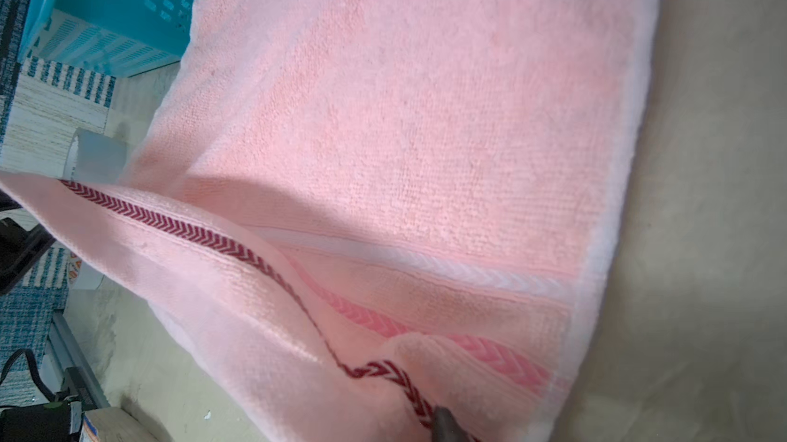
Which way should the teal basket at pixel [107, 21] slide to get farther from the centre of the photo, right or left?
Left.
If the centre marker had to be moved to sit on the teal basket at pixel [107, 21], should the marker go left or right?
Left.
